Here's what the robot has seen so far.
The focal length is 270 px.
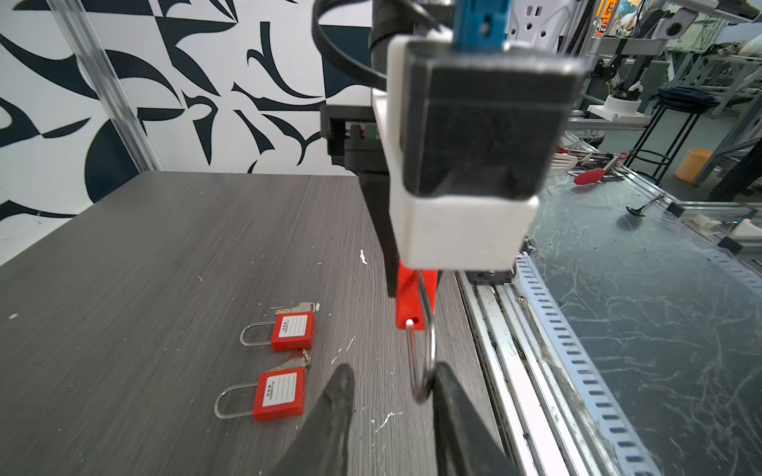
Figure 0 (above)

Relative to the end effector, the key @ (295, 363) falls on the left.
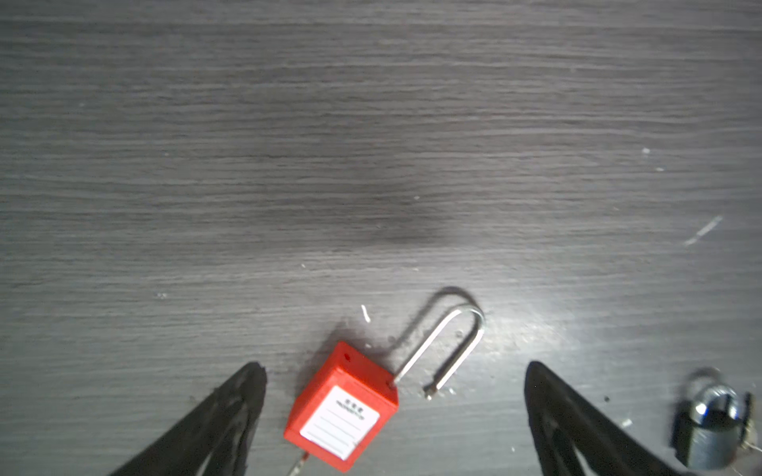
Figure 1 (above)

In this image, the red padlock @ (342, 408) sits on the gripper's left.
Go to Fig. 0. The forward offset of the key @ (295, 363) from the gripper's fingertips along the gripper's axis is 15.3cm.
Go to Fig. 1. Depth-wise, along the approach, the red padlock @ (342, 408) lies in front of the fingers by 1.7cm.
